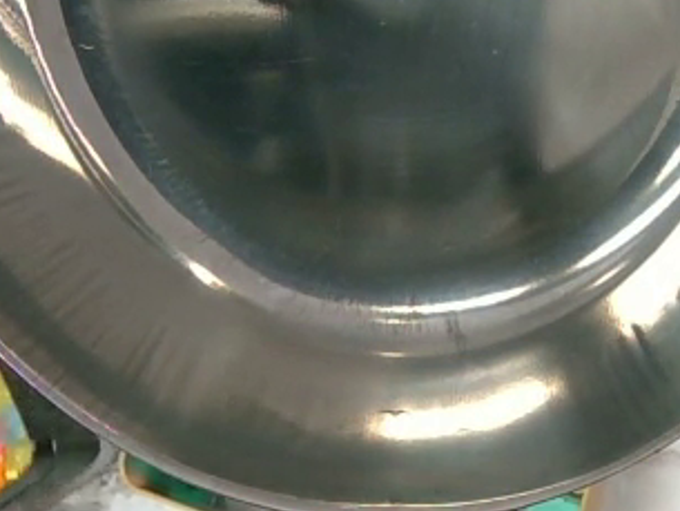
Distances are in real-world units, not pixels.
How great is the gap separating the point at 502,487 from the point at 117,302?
56mm

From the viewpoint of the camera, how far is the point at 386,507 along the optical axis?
4.19 inches

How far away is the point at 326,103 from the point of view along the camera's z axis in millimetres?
129

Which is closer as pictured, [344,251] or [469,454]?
[469,454]

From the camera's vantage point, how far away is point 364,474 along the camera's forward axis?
110 mm

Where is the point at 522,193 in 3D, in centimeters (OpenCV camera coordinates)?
(2.7, -0.9, 12.9)

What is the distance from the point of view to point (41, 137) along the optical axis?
12.0 centimetres

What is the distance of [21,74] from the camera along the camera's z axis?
11.9cm

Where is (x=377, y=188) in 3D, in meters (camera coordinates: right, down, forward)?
(0.006, -0.010, 0.130)

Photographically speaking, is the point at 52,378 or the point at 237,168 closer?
the point at 52,378

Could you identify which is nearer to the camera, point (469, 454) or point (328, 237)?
point (469, 454)

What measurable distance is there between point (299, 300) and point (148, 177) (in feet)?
0.087

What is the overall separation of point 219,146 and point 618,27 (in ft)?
0.193

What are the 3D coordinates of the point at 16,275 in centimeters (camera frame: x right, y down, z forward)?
(-3.9, 0.3, 11.2)

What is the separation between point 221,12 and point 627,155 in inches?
2.38

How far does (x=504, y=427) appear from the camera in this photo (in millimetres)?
113

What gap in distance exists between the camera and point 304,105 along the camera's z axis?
129 millimetres

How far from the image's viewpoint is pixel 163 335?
0.120 meters

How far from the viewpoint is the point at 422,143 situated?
5.08 inches

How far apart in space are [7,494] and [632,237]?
1.196ft
